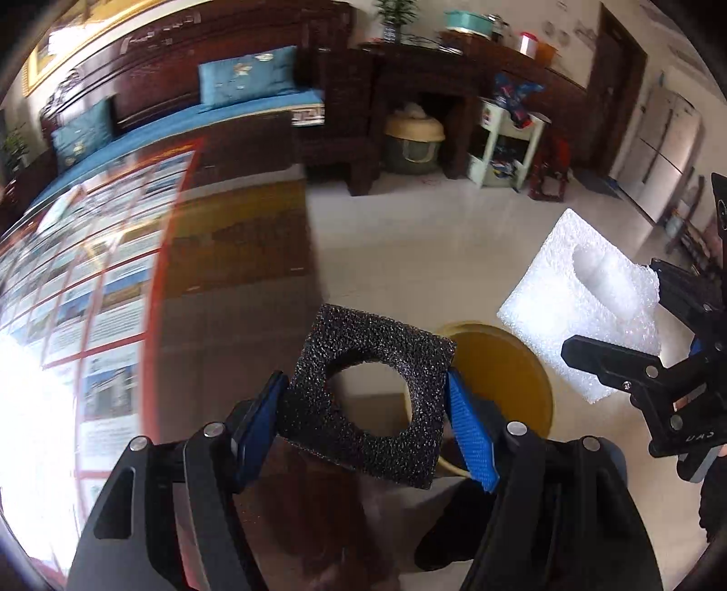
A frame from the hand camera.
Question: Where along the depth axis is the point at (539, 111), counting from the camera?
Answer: 124.8 centimetres

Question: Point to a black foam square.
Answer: (346, 428)

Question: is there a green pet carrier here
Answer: Nope

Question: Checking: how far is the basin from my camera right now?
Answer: 50.7 centimetres

